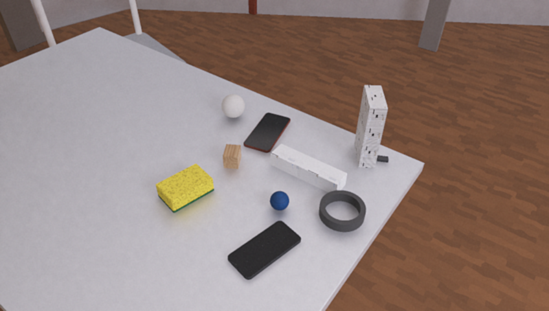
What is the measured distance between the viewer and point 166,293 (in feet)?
2.550

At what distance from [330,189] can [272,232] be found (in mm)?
177

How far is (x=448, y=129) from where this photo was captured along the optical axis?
221.3cm

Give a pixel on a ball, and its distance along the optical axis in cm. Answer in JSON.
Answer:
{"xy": [232, 105], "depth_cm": 114.2}

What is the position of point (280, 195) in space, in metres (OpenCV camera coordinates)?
(0.012, 0.085, 0.907)

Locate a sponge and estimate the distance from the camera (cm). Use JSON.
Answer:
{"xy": [184, 187], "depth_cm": 92.8}

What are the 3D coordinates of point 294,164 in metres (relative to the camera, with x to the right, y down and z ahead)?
(0.046, 0.020, 0.989)

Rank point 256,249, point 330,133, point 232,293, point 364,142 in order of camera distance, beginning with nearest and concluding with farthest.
point 232,293
point 256,249
point 364,142
point 330,133

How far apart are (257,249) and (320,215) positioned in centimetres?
15.8

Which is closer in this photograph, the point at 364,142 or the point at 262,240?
the point at 262,240

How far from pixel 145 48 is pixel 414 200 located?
4.090ft

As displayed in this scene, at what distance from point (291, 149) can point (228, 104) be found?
23.8cm

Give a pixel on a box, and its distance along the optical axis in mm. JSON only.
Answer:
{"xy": [370, 126], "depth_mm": 952}

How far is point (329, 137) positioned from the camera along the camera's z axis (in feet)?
3.689

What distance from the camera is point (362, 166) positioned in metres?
1.033

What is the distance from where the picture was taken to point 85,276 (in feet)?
2.635

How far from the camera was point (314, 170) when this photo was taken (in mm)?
974

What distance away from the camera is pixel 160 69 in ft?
4.551

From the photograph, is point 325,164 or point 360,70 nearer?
point 325,164

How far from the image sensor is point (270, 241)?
858 mm
